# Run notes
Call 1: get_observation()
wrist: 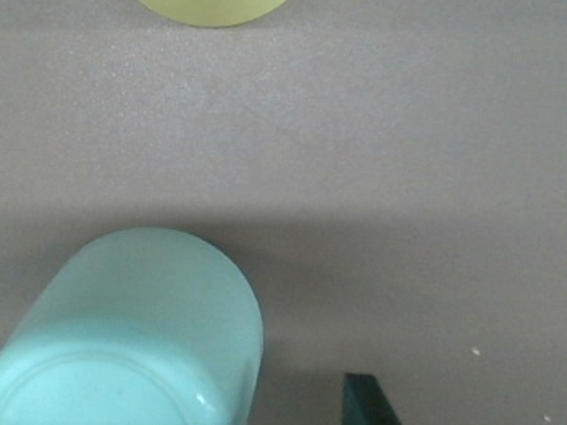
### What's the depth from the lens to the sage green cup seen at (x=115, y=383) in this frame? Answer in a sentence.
Its depth is about 11.7 cm.

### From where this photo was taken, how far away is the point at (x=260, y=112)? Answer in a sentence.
The depth is 20.4 cm.

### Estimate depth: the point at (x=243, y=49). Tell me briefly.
20.2 cm.

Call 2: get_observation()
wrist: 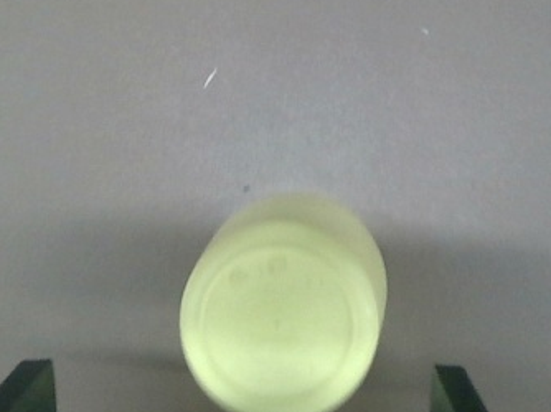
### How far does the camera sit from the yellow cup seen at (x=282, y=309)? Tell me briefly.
17.6 cm, roughly.

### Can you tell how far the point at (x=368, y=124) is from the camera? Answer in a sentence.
I'd estimate 25.8 cm.

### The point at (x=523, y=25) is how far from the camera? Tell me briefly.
Around 25.3 cm.

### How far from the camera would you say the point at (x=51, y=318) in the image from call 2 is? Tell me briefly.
Estimated at 26.8 cm.

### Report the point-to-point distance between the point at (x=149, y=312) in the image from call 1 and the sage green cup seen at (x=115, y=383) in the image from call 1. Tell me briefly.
1.9 cm

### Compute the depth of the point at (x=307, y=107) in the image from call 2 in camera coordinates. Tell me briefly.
Around 26.0 cm.

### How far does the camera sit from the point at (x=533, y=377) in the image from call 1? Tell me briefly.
Maybe 21.9 cm.

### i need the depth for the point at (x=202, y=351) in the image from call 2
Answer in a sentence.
The camera is 18.0 cm from the point at (x=202, y=351) in the image from call 2.

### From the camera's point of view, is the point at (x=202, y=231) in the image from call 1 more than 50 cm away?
No.

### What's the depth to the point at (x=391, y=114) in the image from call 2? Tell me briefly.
Looks like 25.7 cm.

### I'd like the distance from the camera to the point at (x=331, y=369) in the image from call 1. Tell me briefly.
Close to 21.3 cm.

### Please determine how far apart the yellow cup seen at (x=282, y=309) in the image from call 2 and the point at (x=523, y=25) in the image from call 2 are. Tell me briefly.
About 16.2 cm, straight-line.

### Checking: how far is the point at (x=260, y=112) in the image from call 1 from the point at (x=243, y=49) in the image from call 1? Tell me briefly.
2.2 cm or so.

